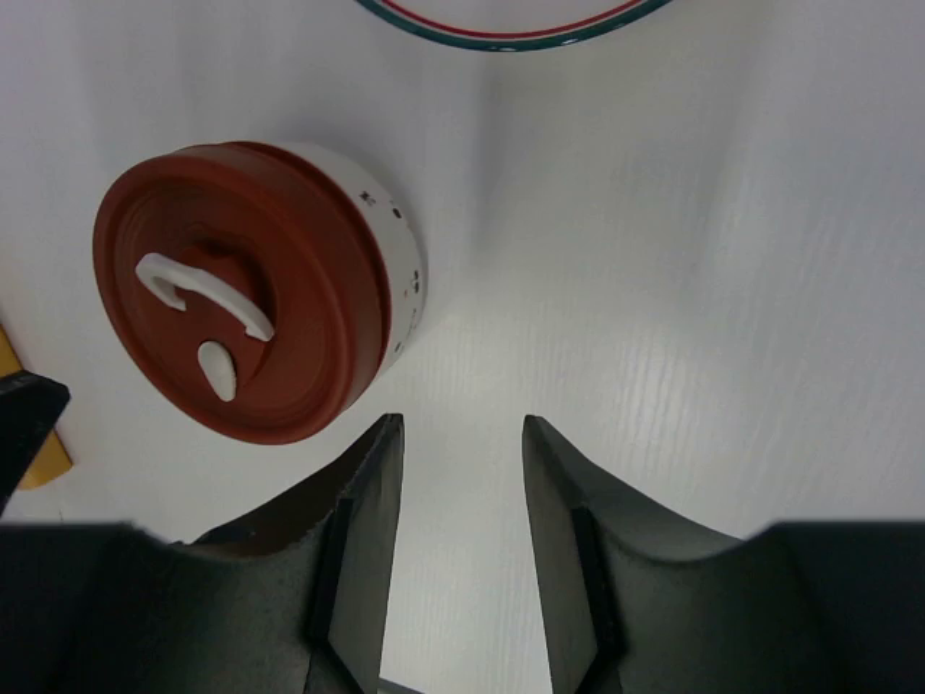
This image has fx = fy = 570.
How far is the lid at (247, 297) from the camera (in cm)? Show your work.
Actual size ≈ 10.9 cm
Opposite edges: (197, 147), (295, 440)
Apparent size = √((295 - 197)² + (440 - 147)²) = 309 px
Depth = focal length · actual size / apparent size = 570 · 10.9 / 309 = 20.1 cm
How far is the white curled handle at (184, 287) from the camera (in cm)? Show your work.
Actual size ≈ 4.7 cm
Opposite edges: (136, 270), (268, 318)
Apparent size = √((268 - 136)² + (318 - 270)²) = 140 px
Depth = focal length · actual size / apparent size = 570 · 4.7 / 140 = 19.1 cm
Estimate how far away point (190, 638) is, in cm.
4.3
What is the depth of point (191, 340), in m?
0.217
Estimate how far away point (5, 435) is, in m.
0.131
